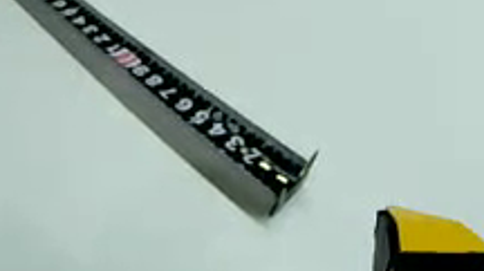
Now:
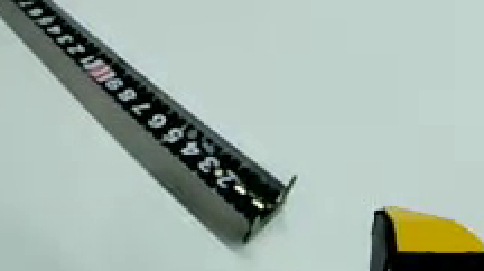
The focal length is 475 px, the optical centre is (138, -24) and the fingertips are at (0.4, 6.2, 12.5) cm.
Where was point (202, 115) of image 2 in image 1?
[225, 99]
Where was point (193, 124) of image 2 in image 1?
[218, 106]
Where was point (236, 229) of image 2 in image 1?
[262, 202]
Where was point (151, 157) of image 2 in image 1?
[178, 139]
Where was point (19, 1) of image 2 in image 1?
out of view
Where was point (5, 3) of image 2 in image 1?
out of view
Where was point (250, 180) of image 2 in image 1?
[275, 156]
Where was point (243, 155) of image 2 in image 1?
[266, 134]
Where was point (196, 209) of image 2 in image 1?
[222, 185]
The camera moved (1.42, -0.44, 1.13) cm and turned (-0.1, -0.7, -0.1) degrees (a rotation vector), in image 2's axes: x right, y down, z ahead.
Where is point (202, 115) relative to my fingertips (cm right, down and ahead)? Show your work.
In image 1: (225, 99)
Lens distortion: small
With the camera's turn undone = (225, 99) rotated by (0.1, 0.7, 0.1) degrees = (231, 99)
Disparity in x = 231 − 202 = 29 px
Pixels from centre = 231 − 138 = 93 px
Depth = (focal length × move right − pixels from centre × move ahead) ÷ disparity = (475 × 1.42 − 93 × 1.13) ÷ 29 = (674.5 − 105.09) ÷ 29 = 569.41 ÷ 29 = 19.6 cm
Right of the camera ≈ 2.7 cm
Down from the camera ≈ 5.9 cm
Offset = (right, down, depth) − fingertips = (2.7, 5.9, 19.6) − (0.4, 6.2, 12.5) = (2.3, -0.3, 7.1) cm
Would closing now pinch that exact spot? no
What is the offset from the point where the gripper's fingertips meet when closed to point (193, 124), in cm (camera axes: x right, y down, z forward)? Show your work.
In image 1: (218, 106)
Lens distortion: small
With the camera's turn undone = (218, 106) rotated by (0.1, 0.7, 0.1) degrees = (224, 106)
Disparity in x = 224 − 193 = 31 px
Pixels from centre = 224 − 138 = 86 px
Depth = (focal length × move right − pixels from centre × move ahead) ÷ disparity = (475 × 1.42 − 86 × 1.13) ÷ 31 = (674.5 − 97.18) ÷ 31 = 577.32 ÷ 31 = 18.6 cm
Right of the camera ≈ 2.2 cm
Down from the camera ≈ 6.0 cm
Offset = (right, down, depth) − fingertips = (2.2, 6.0, 18.6) − (0.4, 6.2, 12.5) = (1.8, -0.2, 6.1) cm
Would closing now pinch that exact spot? no
